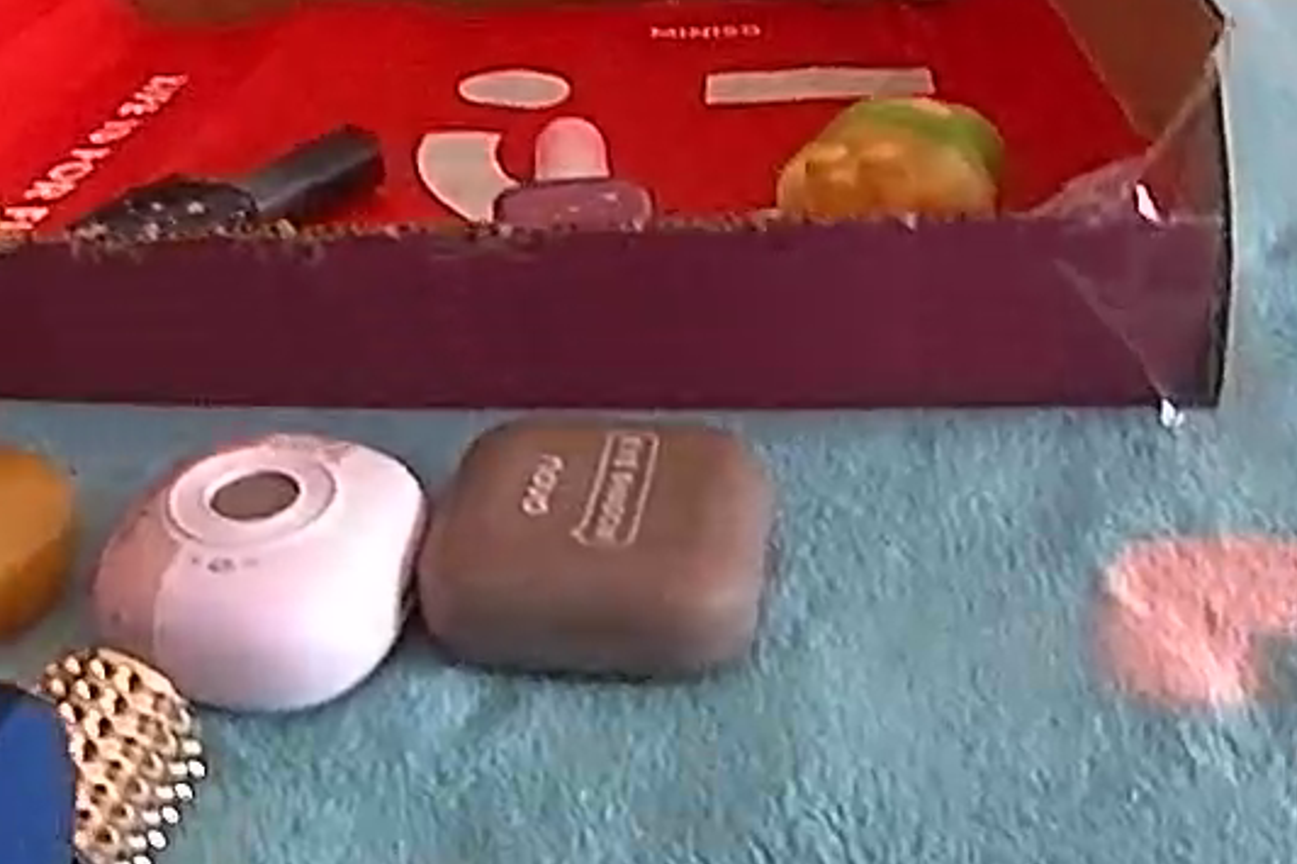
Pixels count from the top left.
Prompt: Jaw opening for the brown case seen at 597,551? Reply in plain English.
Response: Around 49 mm, I'd say.

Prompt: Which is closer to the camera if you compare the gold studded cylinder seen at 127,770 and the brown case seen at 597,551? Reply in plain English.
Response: The gold studded cylinder sits closer.

